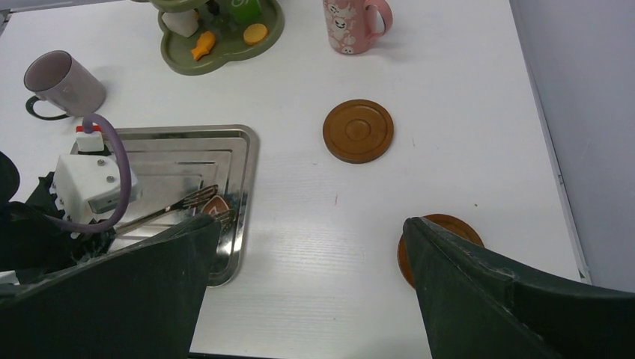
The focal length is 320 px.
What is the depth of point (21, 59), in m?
0.71
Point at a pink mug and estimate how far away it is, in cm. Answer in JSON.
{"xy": [351, 14], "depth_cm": 48.6}
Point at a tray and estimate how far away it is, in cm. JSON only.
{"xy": [186, 158], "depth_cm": 53.8}
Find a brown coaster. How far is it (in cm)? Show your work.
Position in the image: (358, 130)
Edge pixels: (323, 131), (393, 131)
Apparent size = 393 - 323 = 70 px
Physical size: about 10.8 cm
Distance = focal length * physical size / apparent size = 320 * 10.8 / 70 = 49.4 cm
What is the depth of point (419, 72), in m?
0.53
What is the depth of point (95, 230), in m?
0.28
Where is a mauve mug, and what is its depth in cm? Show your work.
Position in the image: (62, 84)
Edge pixels: (62, 51), (67, 116)
Apparent size = sqrt((67 - 62)^2 + (116 - 51)^2) = 65 px
Physical size: about 11.6 cm
Distance = focal length * physical size / apparent size = 320 * 11.6 / 65 = 57.1 cm
